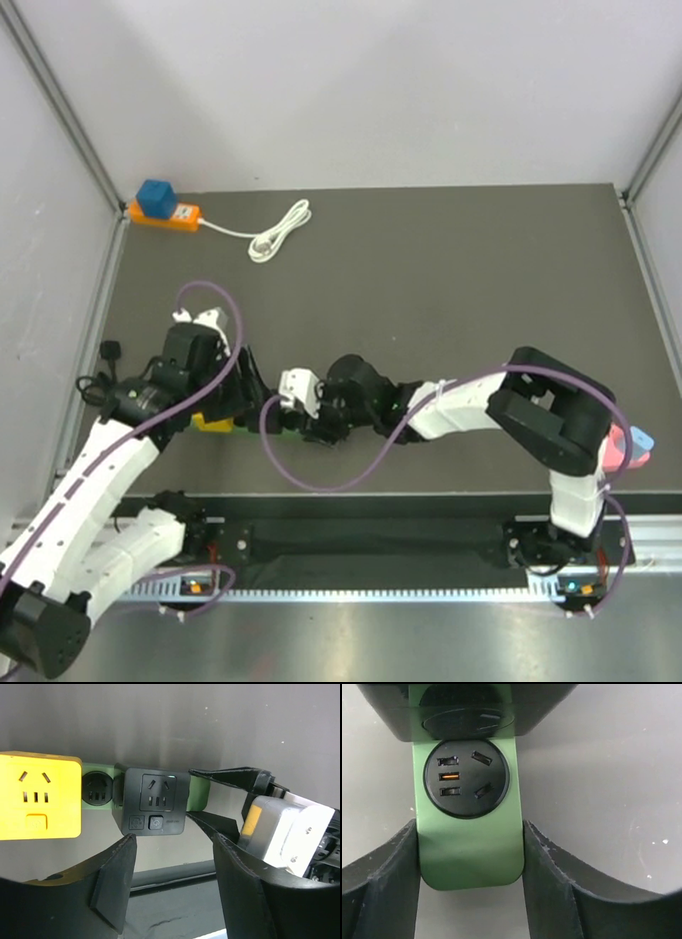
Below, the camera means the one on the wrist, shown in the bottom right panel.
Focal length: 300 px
Input: To get my fingers lined up with the green socket strip at (470, 865), which way and how far do I move sideways?
Output: left 0.1 centimetres
Input: How far does the camera sit from the empty round outlet at (466, 779)?
Output: 12.5 centimetres
Input: From where this photo was taken, how far away is the green socket strip at (470, 865)?
Output: 12.7 centimetres
Input: Hey, is the hand aimed at the empty round outlet at (466, 779) to within about 2 centimetres?
Output: no
